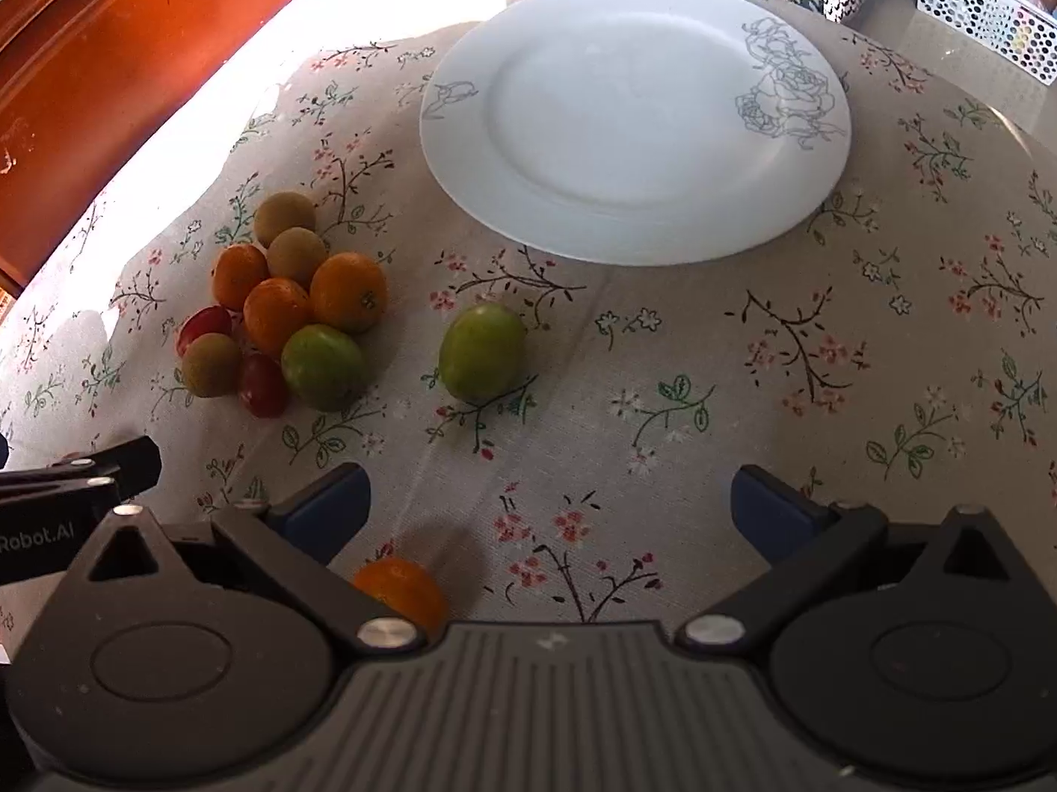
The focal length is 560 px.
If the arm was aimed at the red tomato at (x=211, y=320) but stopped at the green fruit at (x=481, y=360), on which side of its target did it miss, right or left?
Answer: right
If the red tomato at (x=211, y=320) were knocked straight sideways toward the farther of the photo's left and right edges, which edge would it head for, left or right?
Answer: right
